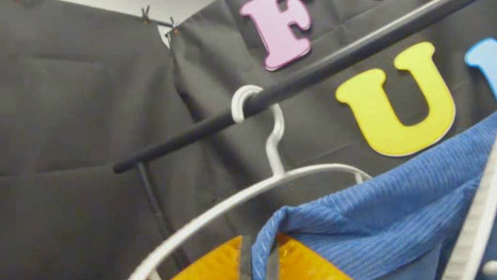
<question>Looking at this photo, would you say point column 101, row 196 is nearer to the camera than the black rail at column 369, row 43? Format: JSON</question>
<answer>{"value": false}</answer>
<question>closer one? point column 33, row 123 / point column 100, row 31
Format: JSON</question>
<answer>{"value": "point column 33, row 123"}</answer>
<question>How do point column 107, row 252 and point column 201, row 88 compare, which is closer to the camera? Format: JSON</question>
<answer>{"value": "point column 107, row 252"}</answer>
